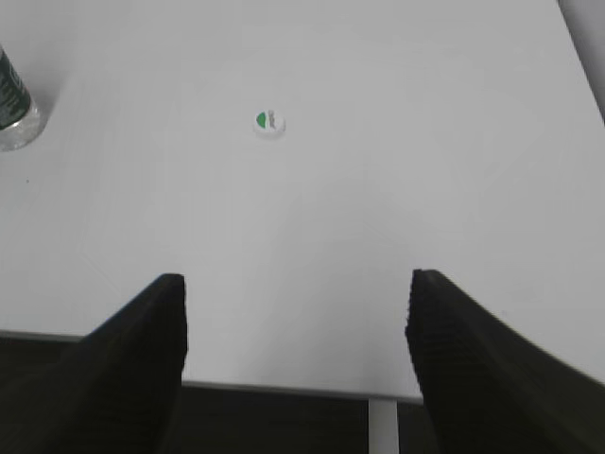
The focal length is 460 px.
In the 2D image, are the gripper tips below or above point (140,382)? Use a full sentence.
In the 2D image, the gripper tips are above point (140,382).
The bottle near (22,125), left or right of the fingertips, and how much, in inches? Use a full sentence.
The side offset from the fingertips to the bottle near (22,125) works out to 9in left.
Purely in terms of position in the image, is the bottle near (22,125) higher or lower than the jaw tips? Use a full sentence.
The bottle near (22,125) is higher in the image.
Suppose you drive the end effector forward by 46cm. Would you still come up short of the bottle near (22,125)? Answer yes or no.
no
